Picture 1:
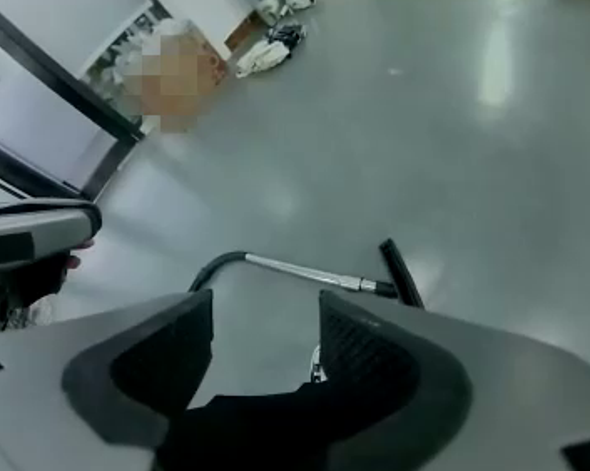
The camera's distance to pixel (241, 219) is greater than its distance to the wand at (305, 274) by 0.206 metres.
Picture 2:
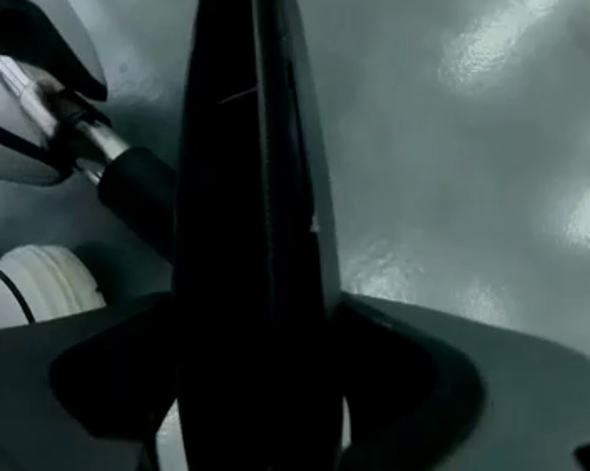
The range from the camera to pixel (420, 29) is 0.176 metres.
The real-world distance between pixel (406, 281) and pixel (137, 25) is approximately 0.334 metres.
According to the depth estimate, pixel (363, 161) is 0.183 metres from the camera.
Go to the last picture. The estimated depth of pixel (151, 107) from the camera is 0.171 metres.
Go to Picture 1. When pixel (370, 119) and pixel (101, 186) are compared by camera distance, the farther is pixel (101, 186).
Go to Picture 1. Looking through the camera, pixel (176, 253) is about 1.129 metres away.
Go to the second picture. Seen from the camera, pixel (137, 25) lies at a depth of 0.162 metres.
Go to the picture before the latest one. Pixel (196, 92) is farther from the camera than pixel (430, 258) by 0.792 metres.
